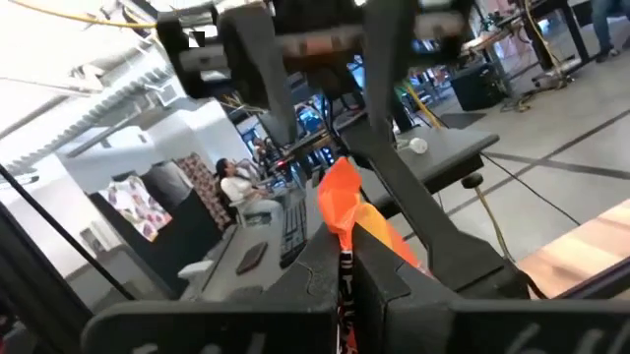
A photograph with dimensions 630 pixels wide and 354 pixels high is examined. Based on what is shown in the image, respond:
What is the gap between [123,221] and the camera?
3.548 meters

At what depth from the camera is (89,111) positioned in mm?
3891

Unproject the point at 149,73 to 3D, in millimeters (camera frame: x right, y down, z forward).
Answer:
(-2020, -1309, 3939)

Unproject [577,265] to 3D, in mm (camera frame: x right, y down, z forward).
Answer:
(375, 122, 446)

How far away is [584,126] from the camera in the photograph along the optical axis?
8.564ft

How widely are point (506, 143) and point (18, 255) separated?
3.632 metres

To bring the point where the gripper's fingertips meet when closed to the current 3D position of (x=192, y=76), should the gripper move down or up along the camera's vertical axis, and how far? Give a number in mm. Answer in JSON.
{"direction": "up", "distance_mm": 84}

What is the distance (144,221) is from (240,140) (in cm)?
179.6

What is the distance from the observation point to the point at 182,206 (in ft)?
13.280

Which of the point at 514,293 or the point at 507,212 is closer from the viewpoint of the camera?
the point at 514,293

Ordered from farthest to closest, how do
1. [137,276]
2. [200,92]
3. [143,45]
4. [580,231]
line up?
[143,45], [137,276], [580,231], [200,92]

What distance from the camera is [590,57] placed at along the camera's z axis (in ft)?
12.181

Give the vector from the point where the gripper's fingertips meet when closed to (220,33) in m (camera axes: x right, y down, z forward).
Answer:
(-0.062, -0.100, 0.069)

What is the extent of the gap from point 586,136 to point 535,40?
1983 mm

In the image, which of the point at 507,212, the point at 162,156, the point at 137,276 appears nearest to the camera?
the point at 137,276

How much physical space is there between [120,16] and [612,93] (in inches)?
184.37

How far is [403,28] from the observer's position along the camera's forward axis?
17.3 cm

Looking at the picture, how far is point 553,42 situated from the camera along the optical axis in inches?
156.20

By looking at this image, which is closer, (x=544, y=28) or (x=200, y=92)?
(x=200, y=92)

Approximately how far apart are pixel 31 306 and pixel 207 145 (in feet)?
15.080

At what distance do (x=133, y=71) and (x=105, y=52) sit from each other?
1.098 ft

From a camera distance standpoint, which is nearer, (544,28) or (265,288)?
(265,288)

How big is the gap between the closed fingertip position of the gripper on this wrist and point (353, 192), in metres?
0.015

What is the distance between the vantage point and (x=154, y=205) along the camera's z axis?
3.819 m

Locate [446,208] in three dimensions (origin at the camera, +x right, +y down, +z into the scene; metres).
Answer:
(1.103, 0.249, 2.614)

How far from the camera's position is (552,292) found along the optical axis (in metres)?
0.425

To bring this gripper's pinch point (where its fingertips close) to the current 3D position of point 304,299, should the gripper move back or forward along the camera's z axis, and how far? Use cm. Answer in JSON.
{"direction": "back", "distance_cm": 5.1}
